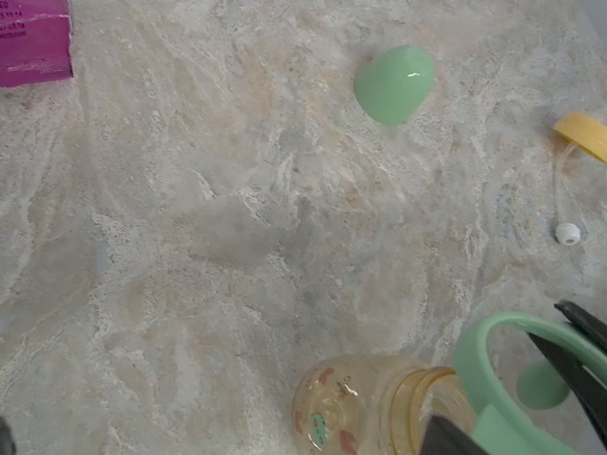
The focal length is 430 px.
Q: What's the camera depth reading for the mint collar seen at column 506, row 440 (cm)? Return JSON.
A: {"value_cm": 16}
Q: Work out how far the amber bottle seen at column 351, row 417 is from the camera's viewpoint. Give it in cm. Return JSON.
A: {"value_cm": 23}
Q: How far from the camera would you say point column 330, row 16 is (cm)? Return JSON.
A: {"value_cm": 42}
Q: What's farther from the viewpoint: point column 26, row 254 or point column 503, row 98? Return JSON.
A: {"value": "point column 503, row 98"}
